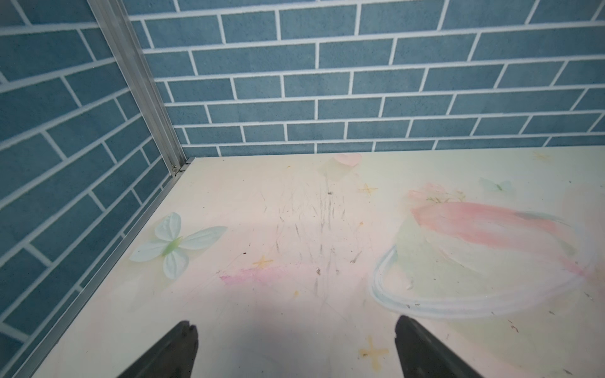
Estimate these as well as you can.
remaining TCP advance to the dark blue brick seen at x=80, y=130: 9.1 inches
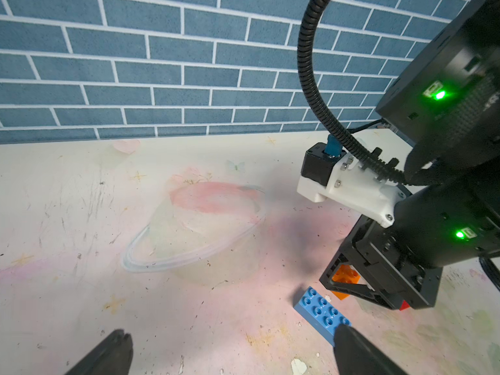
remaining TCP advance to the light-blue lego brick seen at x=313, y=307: 5.2 inches
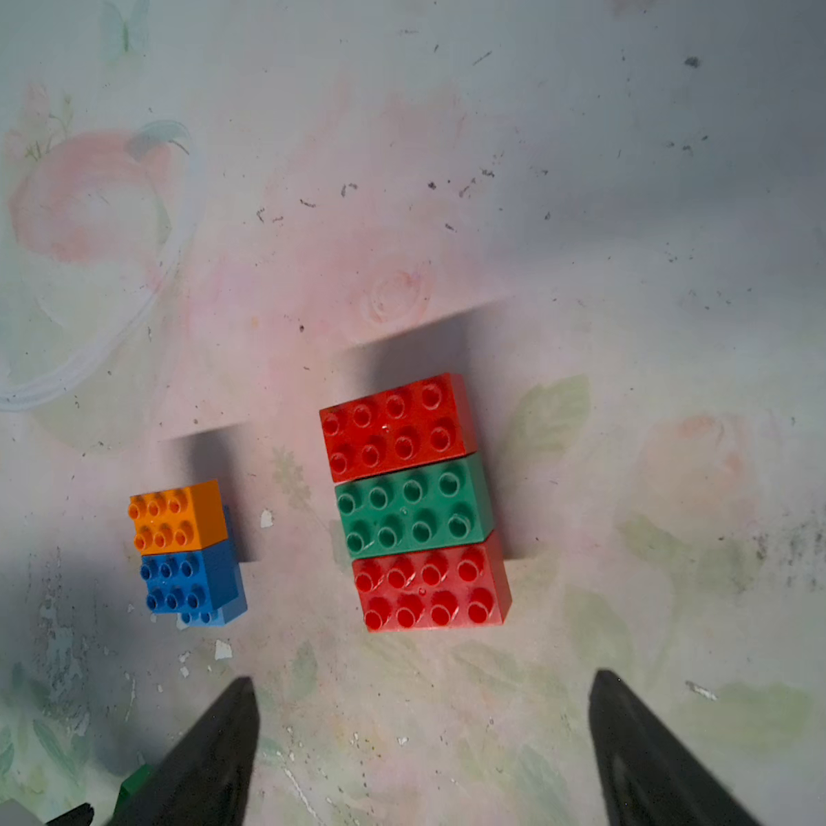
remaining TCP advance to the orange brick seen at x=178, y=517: 5.5 inches
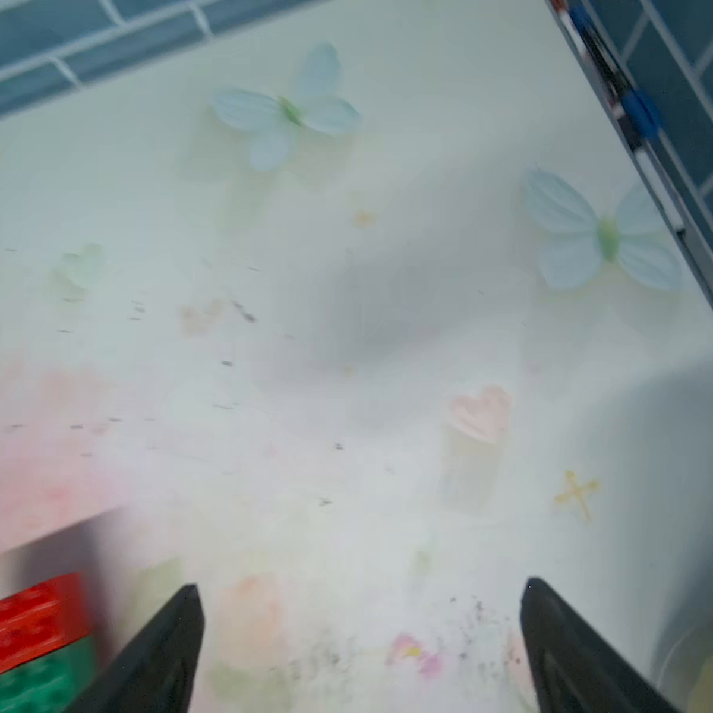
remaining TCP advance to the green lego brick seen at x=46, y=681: 1.9 inches
